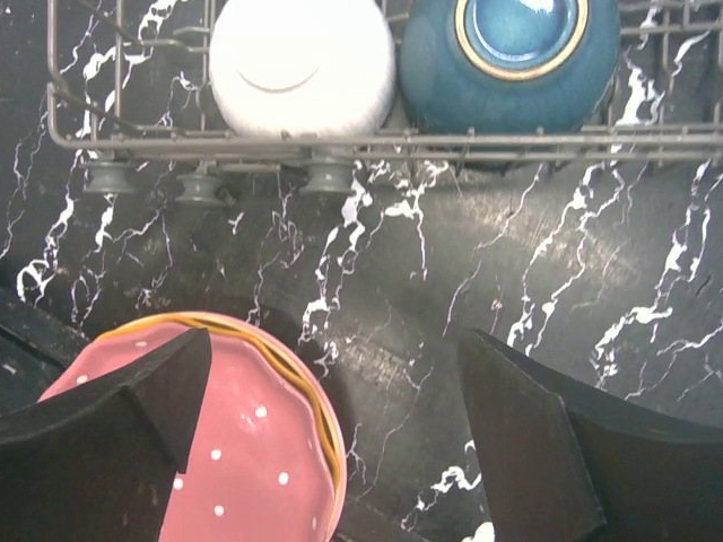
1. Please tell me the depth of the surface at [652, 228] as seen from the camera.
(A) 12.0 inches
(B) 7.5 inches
(A) 12.0 inches
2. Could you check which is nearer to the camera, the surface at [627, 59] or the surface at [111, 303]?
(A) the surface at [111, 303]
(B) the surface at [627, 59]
(B) the surface at [627, 59]
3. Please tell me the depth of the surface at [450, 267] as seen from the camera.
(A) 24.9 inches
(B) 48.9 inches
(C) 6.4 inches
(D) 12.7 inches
(D) 12.7 inches
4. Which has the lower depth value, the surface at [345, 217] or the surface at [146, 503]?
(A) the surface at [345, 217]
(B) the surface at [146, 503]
(B) the surface at [146, 503]
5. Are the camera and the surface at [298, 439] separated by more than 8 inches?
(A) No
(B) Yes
(B) Yes
